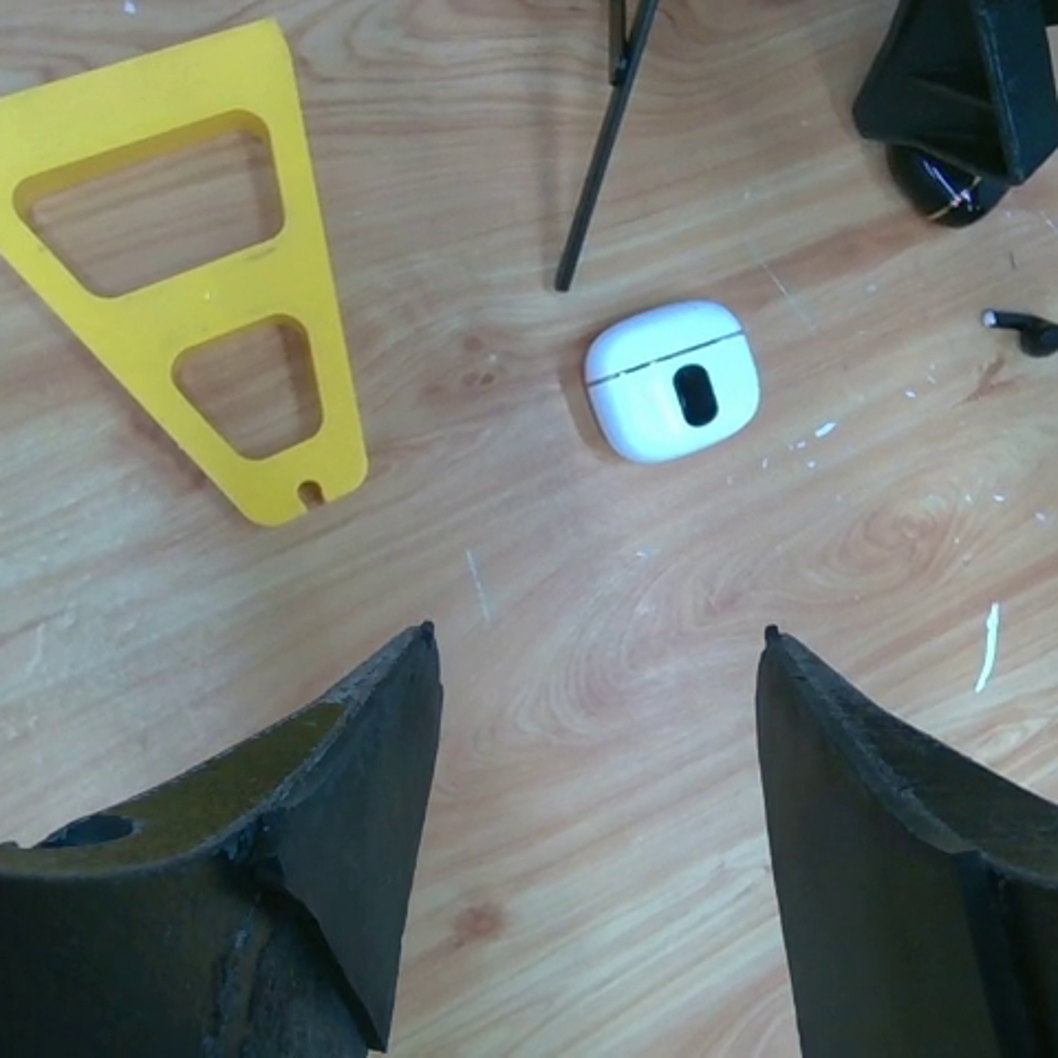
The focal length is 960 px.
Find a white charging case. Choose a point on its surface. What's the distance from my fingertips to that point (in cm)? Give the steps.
Where the fingertips would meet: at (598, 649), depth ≈ 14.9 cm
White charging case: at (671, 375), depth ≈ 28.6 cm
Ahead = object depth - fingertip depth = 28.6 - 14.9 = 13.7 cm
Right of the fingertips ≈ 2.0 cm
Down from the fingertips ≈ -6.6 cm
Straight-line distance = √(ahead² + right² + down²) = √(13.7² + 2.0² + (-6.6)²) = 15.3 cm
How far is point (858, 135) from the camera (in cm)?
33.5
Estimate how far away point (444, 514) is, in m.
0.288
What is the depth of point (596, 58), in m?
0.302
